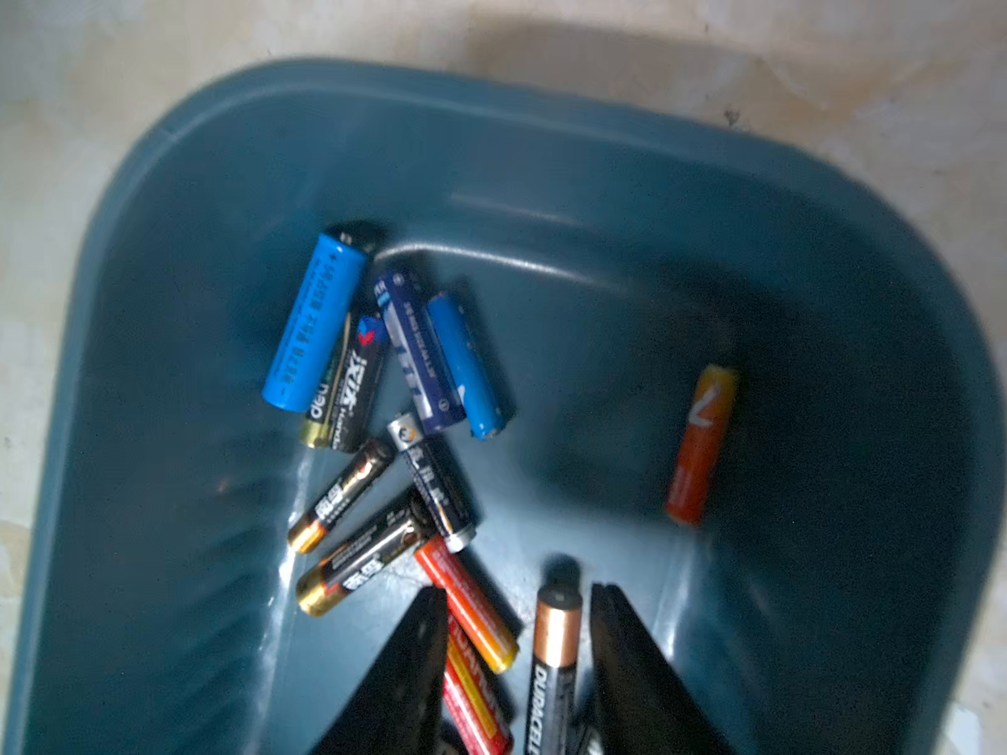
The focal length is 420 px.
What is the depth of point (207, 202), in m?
0.087
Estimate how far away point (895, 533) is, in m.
0.075
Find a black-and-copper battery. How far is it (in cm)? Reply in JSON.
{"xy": [376, 454], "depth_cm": 13.6}
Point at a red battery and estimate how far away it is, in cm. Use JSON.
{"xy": [447, 572], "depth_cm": 13.5}
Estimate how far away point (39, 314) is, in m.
0.163
